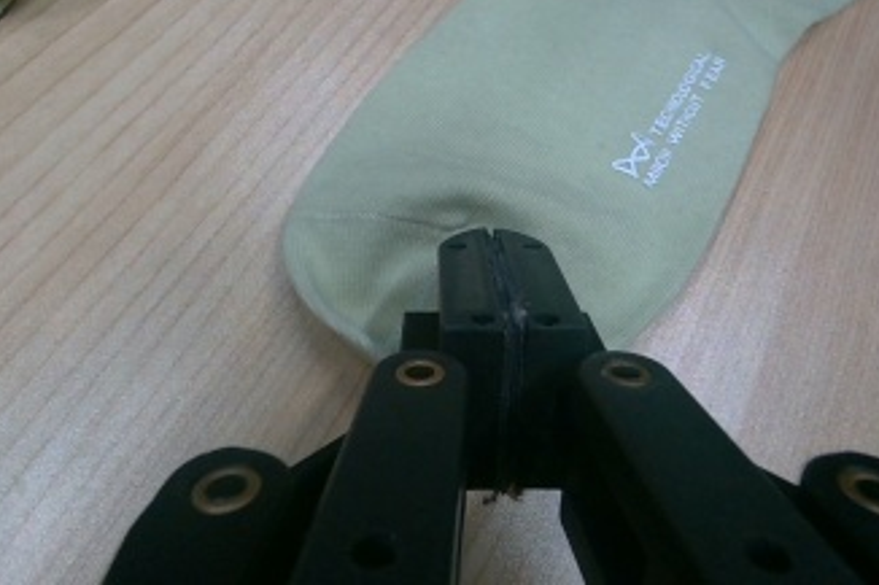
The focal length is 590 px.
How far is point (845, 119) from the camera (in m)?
0.142
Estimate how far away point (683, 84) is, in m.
0.141
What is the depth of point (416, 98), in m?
0.133
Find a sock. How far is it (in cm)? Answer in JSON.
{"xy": [559, 122], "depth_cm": 13.2}
